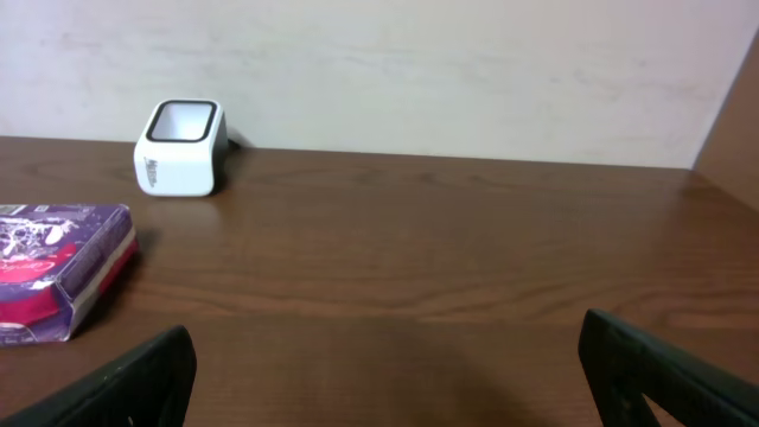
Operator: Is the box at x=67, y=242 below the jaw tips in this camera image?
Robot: No.
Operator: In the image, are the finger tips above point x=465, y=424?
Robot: Yes.
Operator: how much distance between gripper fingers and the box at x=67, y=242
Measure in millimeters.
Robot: 306 millimeters from the fingertips.
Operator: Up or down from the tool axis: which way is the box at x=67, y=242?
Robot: Shift down.
